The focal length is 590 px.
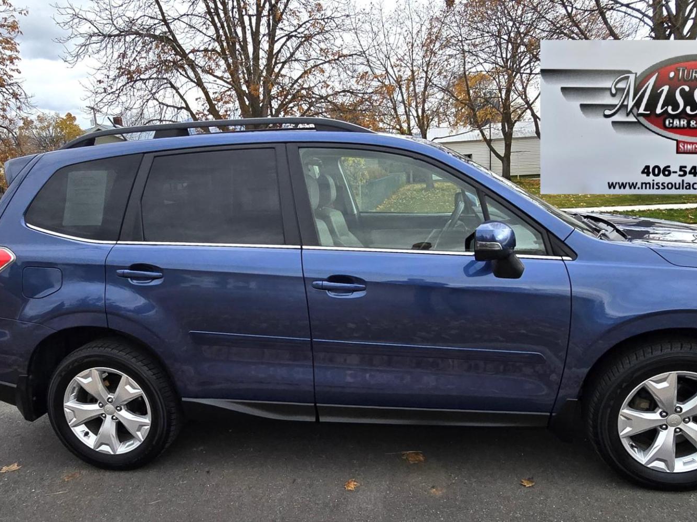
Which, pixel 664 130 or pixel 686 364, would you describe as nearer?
pixel 686 364

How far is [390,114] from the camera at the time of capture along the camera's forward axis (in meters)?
23.9

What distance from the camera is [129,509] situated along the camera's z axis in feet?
9.52

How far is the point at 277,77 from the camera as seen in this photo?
58.7ft

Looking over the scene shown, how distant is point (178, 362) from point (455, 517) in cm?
155

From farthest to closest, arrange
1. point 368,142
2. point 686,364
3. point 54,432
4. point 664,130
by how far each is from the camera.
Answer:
point 664,130, point 54,432, point 368,142, point 686,364

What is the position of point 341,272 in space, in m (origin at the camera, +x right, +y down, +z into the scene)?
(-0.03, 0.06, 2.82)

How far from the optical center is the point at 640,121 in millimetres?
11525

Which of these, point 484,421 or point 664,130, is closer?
point 484,421

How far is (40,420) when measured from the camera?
4046 millimetres

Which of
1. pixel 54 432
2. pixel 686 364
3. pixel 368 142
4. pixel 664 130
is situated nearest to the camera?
pixel 686 364

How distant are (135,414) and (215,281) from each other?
0.88 m

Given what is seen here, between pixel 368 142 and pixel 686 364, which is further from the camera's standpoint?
pixel 368 142

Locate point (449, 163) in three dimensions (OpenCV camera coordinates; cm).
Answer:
(50, -48, 289)

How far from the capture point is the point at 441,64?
25540 mm

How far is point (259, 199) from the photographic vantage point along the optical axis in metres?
3.07

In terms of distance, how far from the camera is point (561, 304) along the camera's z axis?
2.60 metres

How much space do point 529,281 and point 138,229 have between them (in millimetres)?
1983

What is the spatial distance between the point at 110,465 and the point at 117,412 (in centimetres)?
30

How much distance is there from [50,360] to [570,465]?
283 centimetres

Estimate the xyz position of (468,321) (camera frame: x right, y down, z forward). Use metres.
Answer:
(0.56, 0.28, 2.69)

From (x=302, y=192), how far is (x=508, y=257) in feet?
3.56

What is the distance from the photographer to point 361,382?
288cm
